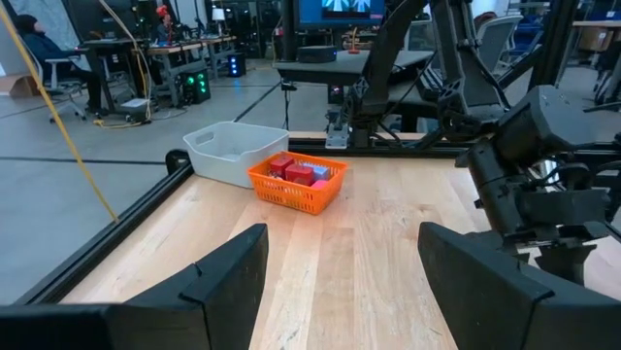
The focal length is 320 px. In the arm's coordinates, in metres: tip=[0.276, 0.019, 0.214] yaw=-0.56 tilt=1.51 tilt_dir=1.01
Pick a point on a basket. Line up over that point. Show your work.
Basket: pixel (292, 194)
Going straight down, the gripper lands: below the picture
Error right in the picture ≈ -0.049 m
Error up in the picture ≈ 0.374 m
Picture right, in the arm's axes = (cos(yaw), sin(yaw)) = (cos(-0.56), sin(-0.56)) = (0.847, -0.531)
Picture up, in the arm's axes = (-sin(yaw), cos(yaw)) = (0.531, 0.847)
Move = error right × picture right + error up × picture up = -0.049 × (0.847, -0.531) + 0.374 × (0.531, 0.847) = (0.157, 0.343) m
New position = tip + move = (0.276, 0.019) + (0.157, 0.343) = (0.433, 0.362) m
Distance to move = √(0.157² + 0.343²) = 0.377 m
Lined up to begin with (within 0.02 m)? 0.377 ≥ 0.02, so no
